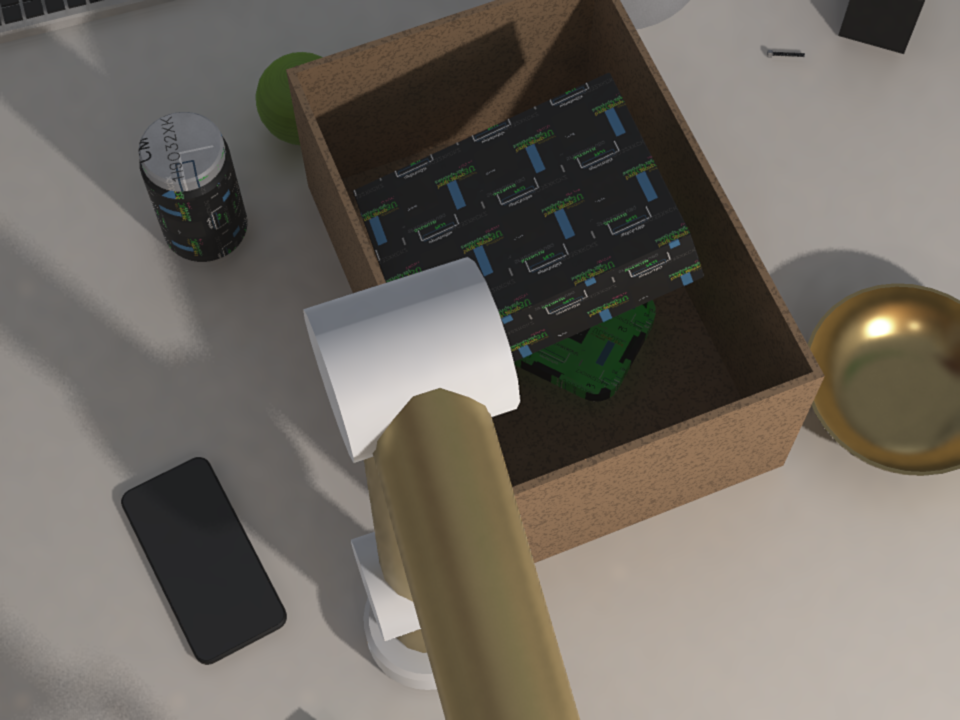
Operator: The bowl near (892, 377) is how far from the camera?
Robot: Around 1.30 meters
Operator: The jar near (193, 186) is how far from the camera?
Robot: Around 1.24 meters
Operator: Point (389, 169) is how far from the camera?
Robot: Around 1.38 meters
Operator: The box near (541, 217) is how far from the camera?
Robot: Around 1.14 meters
Operator: Point (878, 578) is how far from the camera?
Robot: Around 1.23 meters
